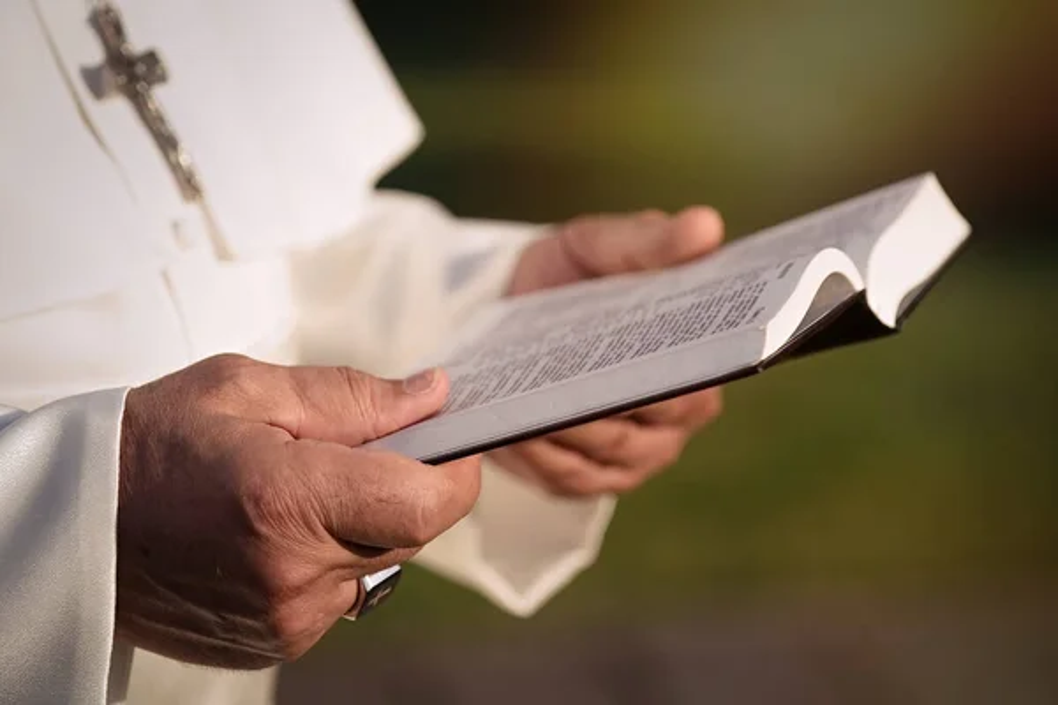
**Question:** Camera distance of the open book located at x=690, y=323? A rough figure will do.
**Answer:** 59 cm

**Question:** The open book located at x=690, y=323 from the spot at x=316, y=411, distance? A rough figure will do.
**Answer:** 13 cm

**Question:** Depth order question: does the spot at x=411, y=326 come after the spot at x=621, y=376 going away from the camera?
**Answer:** yes

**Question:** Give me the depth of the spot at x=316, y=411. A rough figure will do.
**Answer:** 58 cm

